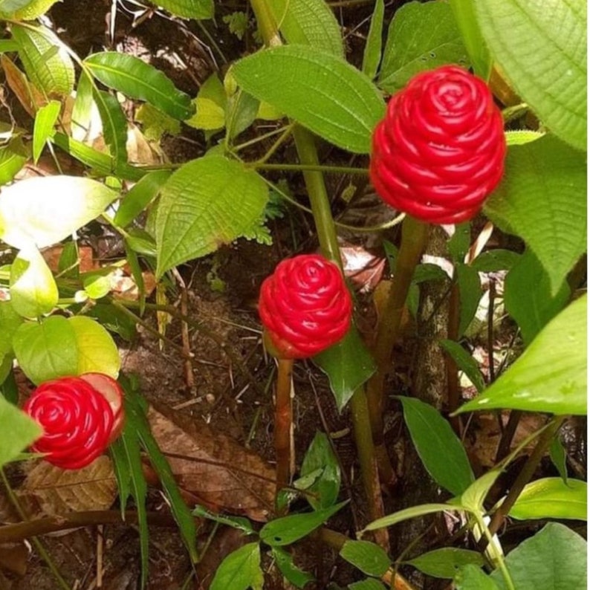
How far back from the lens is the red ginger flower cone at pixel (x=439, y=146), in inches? 21.4
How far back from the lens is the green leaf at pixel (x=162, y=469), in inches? 30.8
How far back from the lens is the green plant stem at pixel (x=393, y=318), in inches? 30.9
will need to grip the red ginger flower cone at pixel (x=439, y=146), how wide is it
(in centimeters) 7.0
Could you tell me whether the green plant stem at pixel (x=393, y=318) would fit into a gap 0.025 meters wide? Yes.
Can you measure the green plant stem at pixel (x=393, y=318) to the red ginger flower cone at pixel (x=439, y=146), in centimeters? 25.5
